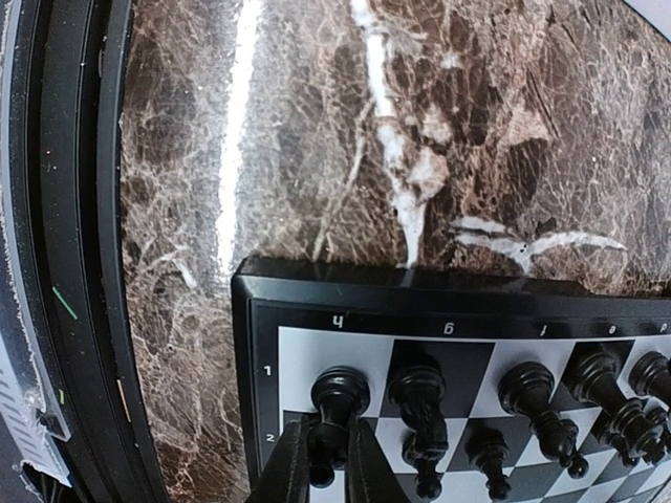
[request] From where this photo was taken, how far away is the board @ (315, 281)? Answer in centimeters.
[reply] The board @ (315, 281) sits about 9.6 centimeters away.
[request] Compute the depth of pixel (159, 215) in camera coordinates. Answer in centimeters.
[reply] It's about 10.7 centimeters away.
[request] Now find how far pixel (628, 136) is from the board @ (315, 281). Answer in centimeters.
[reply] That's roughly 11.7 centimeters.
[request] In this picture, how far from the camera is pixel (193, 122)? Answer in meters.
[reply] It's 0.097 meters away.
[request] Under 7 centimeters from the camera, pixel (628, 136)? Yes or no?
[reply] No
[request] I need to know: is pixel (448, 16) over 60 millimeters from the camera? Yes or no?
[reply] Yes
